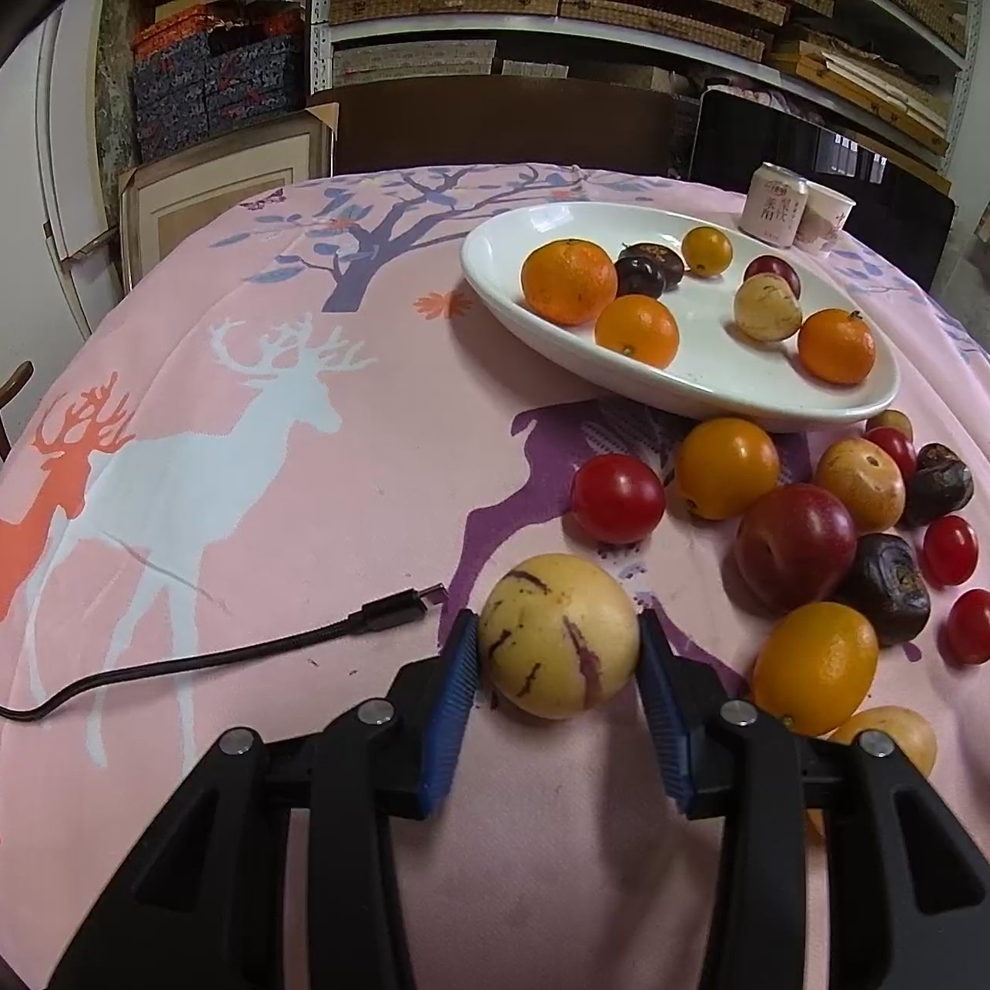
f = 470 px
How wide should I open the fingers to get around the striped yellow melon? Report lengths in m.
0.037 m
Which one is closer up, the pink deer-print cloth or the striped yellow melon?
the striped yellow melon
